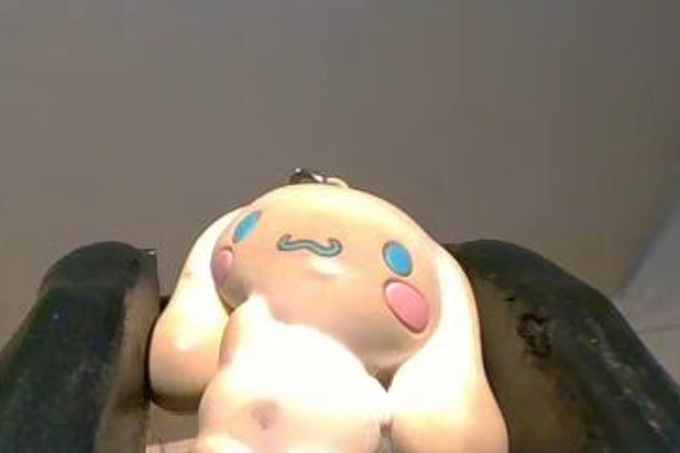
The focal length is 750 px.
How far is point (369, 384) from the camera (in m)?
0.077
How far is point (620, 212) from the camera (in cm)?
86.0
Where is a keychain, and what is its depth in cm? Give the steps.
Position in the image: (317, 345)
Edges: (159, 316), (493, 396)
Apparent size = sqrt((493 - 159)**2 + (396 - 316)**2) = 343 px
Real size ~ 3.8 cm
Distance = focal length * real size / apparent size = 750 * 3.8 / 343 = 8.3 cm
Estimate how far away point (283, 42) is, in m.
0.636
